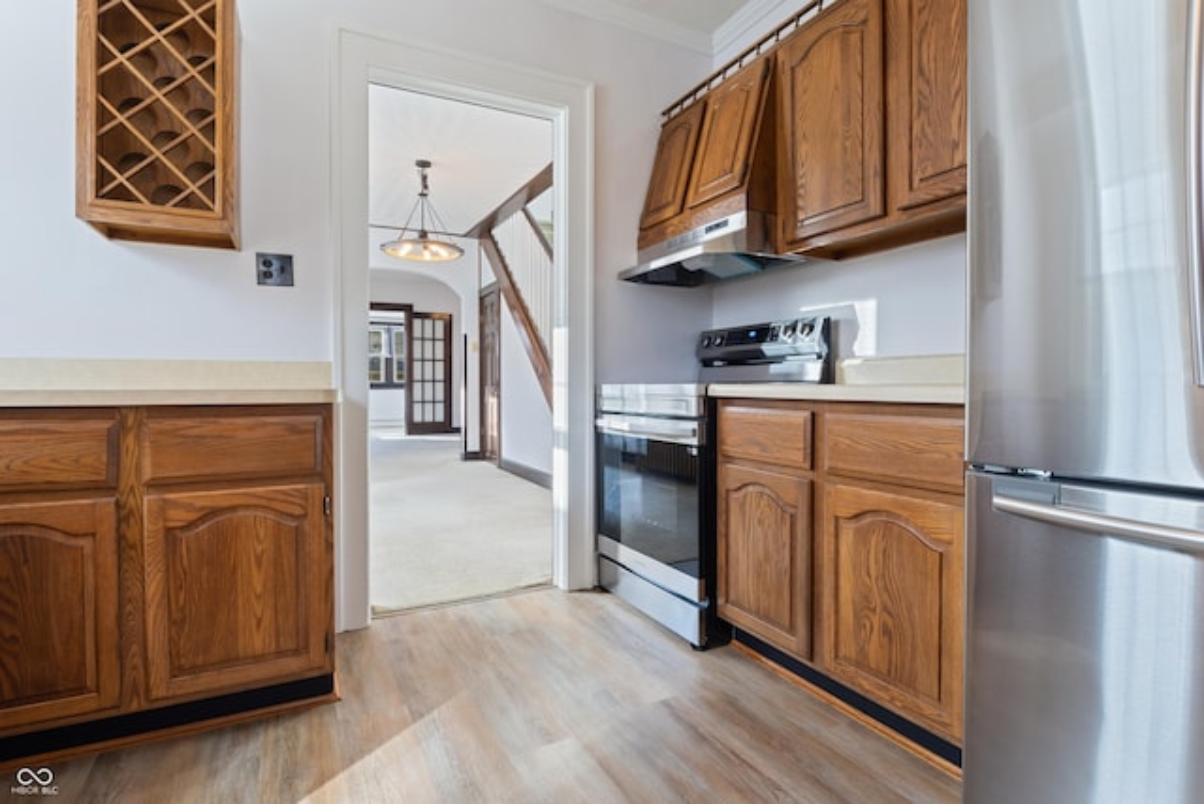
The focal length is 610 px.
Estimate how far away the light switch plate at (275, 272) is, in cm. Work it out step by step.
Endpoints: (255, 269), (294, 269)
True size ≈ 13.4 cm
Size in pixels = 294 - 255 = 39 px
Depth = focal length · true size / size in pixels = 610 · 13.4 / 39 = 209.6 cm
